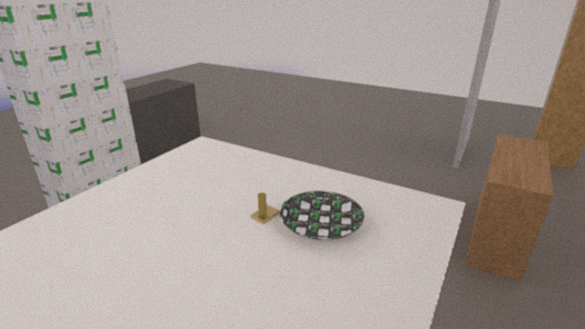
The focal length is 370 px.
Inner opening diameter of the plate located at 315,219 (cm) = 20.1
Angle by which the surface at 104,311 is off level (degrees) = 0
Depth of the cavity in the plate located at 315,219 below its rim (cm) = 2.3
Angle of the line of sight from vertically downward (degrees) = 64
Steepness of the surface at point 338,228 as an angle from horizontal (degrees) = 1
